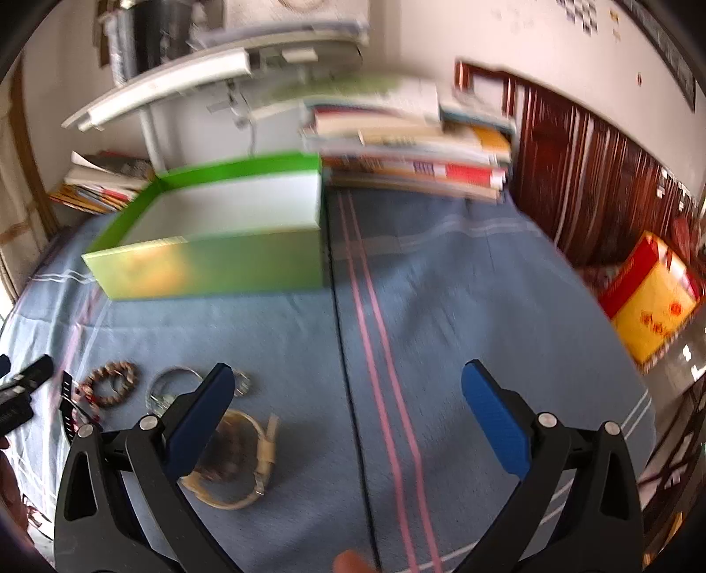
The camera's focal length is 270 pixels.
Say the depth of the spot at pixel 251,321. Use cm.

23.0

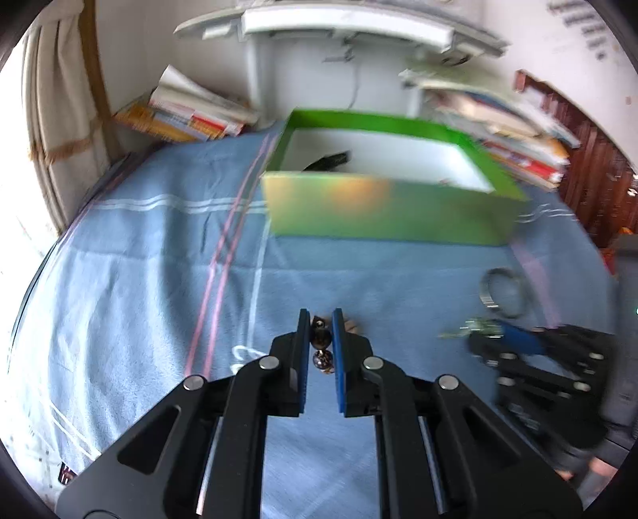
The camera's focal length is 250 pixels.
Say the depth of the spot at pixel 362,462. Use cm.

11.2

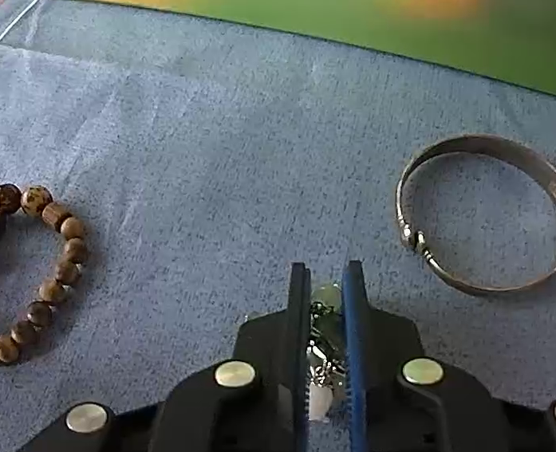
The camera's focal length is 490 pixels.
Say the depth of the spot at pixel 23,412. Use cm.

12.5

